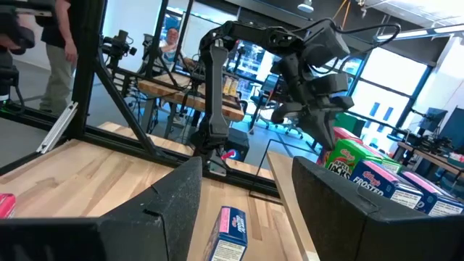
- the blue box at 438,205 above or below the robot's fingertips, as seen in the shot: below
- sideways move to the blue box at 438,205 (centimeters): right 25
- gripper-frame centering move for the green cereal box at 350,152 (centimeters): right 20, down 13
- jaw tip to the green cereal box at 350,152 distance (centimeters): 37
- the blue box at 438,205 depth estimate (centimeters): 29
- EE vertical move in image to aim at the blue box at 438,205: down
